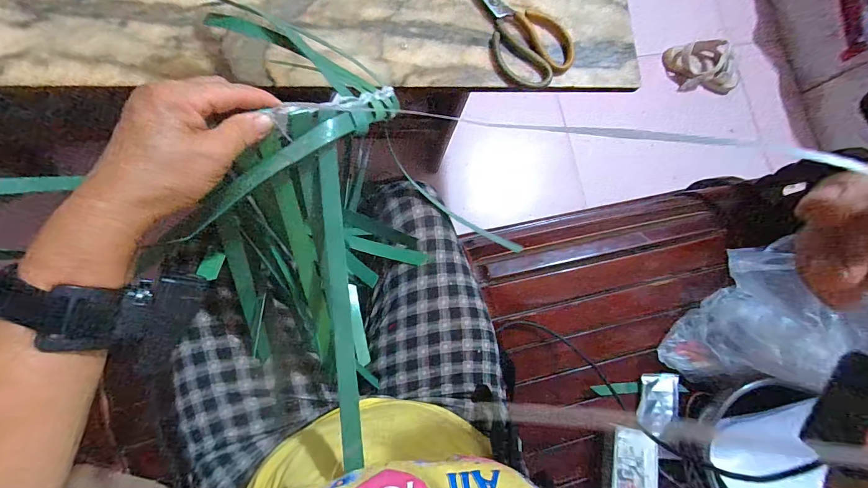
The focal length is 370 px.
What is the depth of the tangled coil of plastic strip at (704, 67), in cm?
108.2
